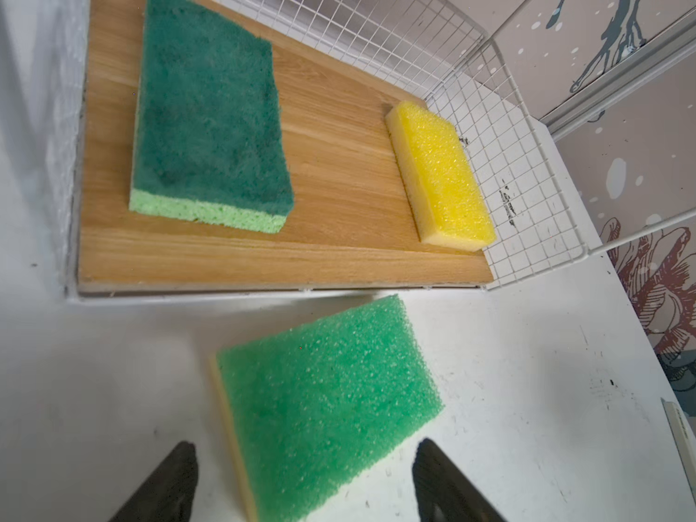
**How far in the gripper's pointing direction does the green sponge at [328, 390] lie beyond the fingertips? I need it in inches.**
1.9 inches

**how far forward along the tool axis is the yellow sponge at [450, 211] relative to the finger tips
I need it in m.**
0.166 metres

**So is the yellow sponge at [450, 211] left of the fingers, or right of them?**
right

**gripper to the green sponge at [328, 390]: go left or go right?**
right

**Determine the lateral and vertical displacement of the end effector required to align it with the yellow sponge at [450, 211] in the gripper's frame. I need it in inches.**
right 4.4 inches, up 0.8 inches

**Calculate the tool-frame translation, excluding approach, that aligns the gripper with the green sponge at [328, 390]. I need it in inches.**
right 0.5 inches, down 1.0 inches

